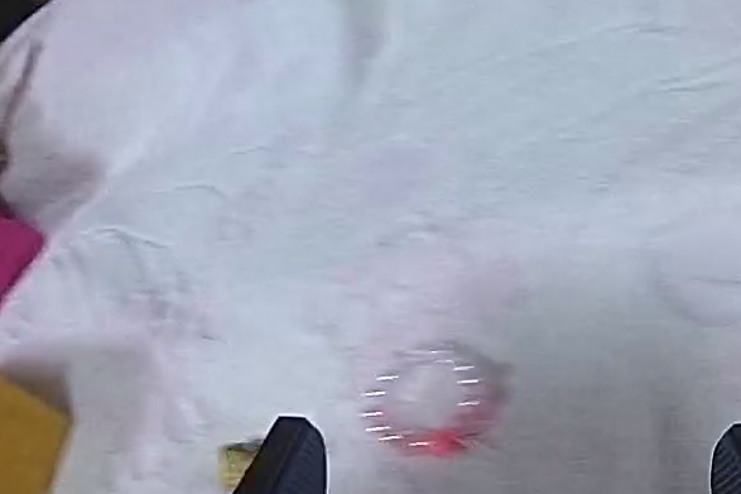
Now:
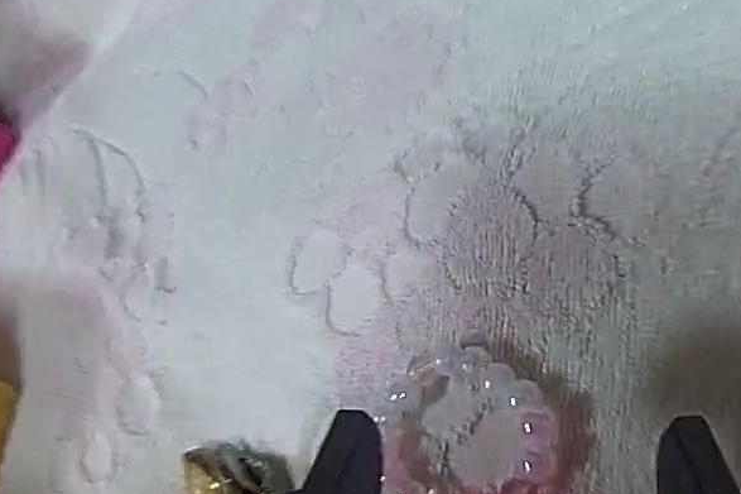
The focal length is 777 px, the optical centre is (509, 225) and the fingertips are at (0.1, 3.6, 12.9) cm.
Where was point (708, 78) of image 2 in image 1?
[579, 177]
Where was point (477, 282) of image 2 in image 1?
[439, 305]
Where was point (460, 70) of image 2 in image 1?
[426, 180]
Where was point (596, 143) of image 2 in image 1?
[512, 218]
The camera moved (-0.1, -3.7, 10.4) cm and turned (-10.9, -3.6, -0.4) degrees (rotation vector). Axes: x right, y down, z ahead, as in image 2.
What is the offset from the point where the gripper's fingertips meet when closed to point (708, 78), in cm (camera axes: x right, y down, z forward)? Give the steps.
In image 1: (579, 177)
Lens distortion: too large to triangulate
Estimated depth ≈ 16.9 cm
Right of the camera ≈ 4.5 cm
Down from the camera ≈ -3.3 cm
Offset = (right, down, depth) - fingertips = (4.5, -3.3, 16.9) - (0.1, 3.6, 12.9) = (4.4, -6.9, 4.0) cm
Is that point where the fingertips would close? no
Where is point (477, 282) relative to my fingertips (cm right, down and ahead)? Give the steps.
In image 1: (439, 305)
Lens distortion: small
Without the rotation = (439, 305) rotated by (10.9, 3.6, 0.4) degrees = (488, 156)
Disparity in y = 156 - 282 = -126 px
Pixels from centre = 156 - 225 = -69 px
Depth = (focal length · move down - pixels from centre · move ahead) / disparity = (777 · (-3.7) - (-69) · 10.4) / (-126) = (-2874.9 - (-717.6)) / (-126) = -2157.3 / (-126) = 17.1 cm
Right of the camera = (x - centre x) · depth / focal length = (477 - 509) · 17.1 / 777 = -0.7 cm
Down from the camera = (y - centre y) · depth / focal length = (282 - 225) · 17.1 / 777 = 1.3 cm
Offset = (right, down, depth) - fingertips = (-0.7, 1.3, 17.1) - (0.1, 3.6, 12.9) = (-0.8, -2.3, 4.2) cm
Is that point where the fingertips would close? no
